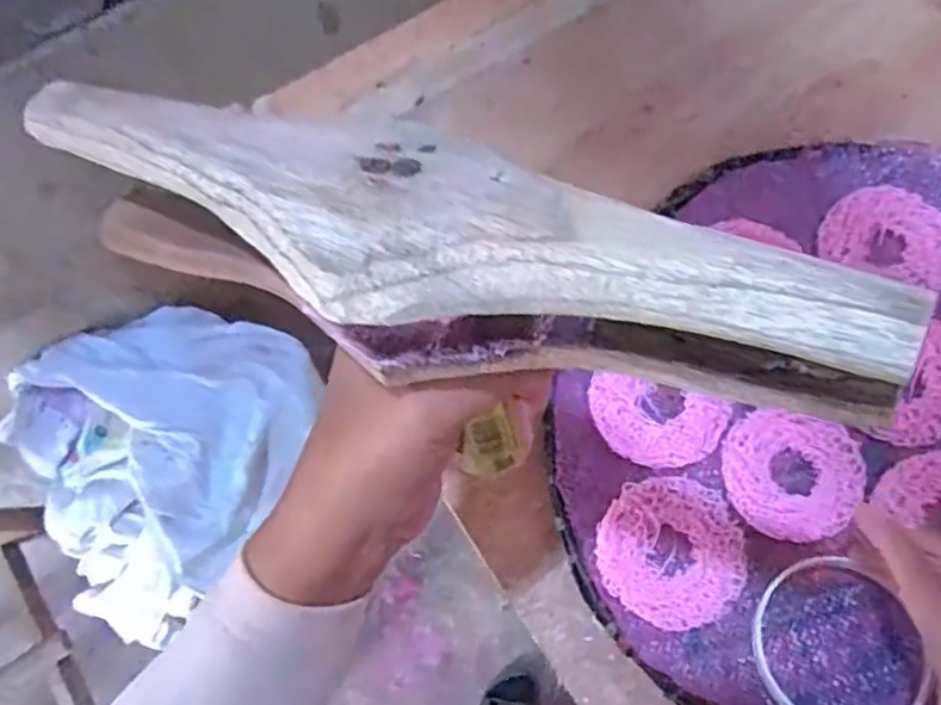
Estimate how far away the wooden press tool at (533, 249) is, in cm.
20.8
